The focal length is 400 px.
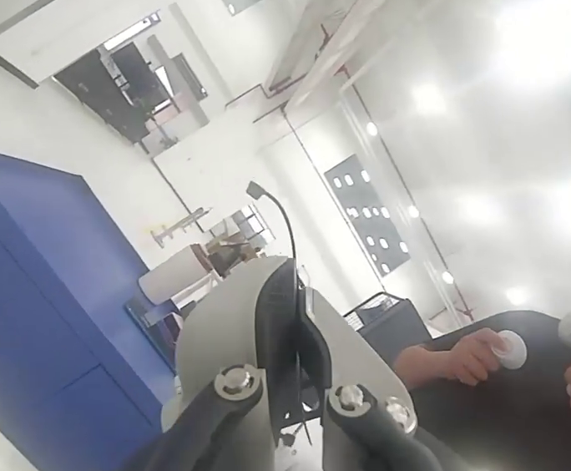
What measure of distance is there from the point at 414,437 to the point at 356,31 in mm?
7117

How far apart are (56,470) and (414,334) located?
1867 millimetres

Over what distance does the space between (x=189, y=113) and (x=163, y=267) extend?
6.489 m

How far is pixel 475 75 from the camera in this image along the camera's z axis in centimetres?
549.9

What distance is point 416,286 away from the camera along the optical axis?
7542mm

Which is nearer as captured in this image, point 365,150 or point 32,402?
point 32,402

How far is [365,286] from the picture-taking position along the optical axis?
7538 mm

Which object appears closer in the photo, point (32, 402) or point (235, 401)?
point (235, 401)

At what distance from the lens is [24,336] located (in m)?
0.526

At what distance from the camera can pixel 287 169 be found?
7429 millimetres

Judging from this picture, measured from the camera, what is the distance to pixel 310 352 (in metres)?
0.111

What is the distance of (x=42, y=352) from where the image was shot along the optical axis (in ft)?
1.743

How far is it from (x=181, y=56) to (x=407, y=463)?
285.05 inches

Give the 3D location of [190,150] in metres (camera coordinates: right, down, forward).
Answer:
(-1.596, -1.412, 7.058)

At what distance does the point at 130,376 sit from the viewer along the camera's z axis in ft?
1.848

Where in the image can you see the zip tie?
(285, 223)

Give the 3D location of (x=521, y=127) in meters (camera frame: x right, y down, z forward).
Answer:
(3.050, -1.401, 5.220)

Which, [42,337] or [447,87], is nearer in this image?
[42,337]
